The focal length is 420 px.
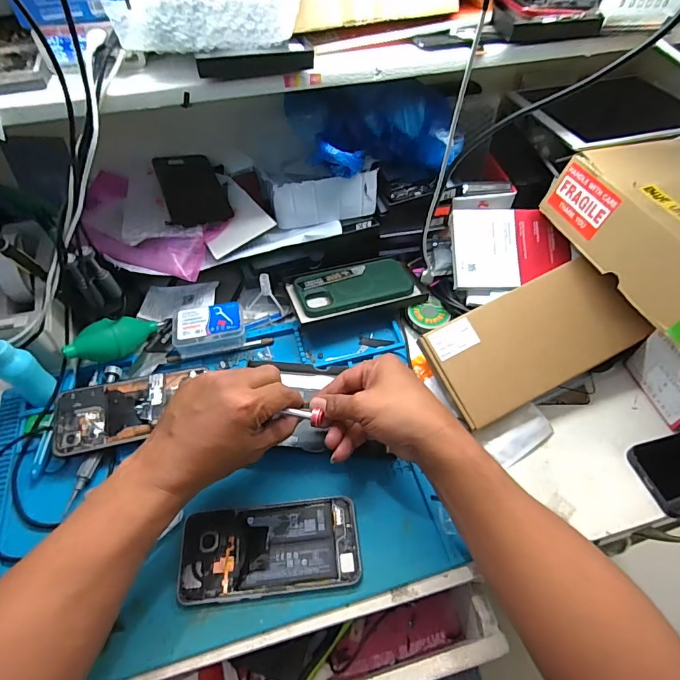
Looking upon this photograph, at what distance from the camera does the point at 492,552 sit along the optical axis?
313 mm

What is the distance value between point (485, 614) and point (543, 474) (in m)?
0.146

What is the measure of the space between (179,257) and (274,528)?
326mm

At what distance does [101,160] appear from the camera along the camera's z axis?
583 mm

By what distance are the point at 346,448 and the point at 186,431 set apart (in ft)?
0.477

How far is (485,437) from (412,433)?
16.1cm

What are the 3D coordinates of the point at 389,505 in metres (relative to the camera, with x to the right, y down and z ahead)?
(0.049, 0.164, 0.417)

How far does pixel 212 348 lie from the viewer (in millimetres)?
522

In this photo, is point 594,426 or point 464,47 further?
point 594,426

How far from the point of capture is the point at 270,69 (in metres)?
0.383

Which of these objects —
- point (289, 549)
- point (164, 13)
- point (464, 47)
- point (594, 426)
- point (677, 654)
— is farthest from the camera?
point (594, 426)

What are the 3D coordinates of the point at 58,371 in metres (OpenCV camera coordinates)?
(-0.325, 0.036, 0.486)

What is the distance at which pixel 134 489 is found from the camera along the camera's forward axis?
314mm

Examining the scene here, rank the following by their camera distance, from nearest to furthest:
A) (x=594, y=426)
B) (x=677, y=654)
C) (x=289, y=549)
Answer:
(x=677, y=654) → (x=289, y=549) → (x=594, y=426)

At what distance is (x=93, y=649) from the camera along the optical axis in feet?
0.957

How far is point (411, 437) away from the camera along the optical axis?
1.130 ft

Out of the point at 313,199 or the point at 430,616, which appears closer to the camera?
the point at 430,616

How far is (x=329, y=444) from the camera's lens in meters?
0.398

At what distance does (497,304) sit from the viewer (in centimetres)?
47.6

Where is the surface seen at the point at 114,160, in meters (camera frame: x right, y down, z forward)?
(-0.312, -0.248, 0.582)

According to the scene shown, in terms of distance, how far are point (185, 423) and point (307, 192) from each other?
322 millimetres

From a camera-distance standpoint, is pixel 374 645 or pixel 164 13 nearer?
pixel 164 13

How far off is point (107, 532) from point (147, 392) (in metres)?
0.192
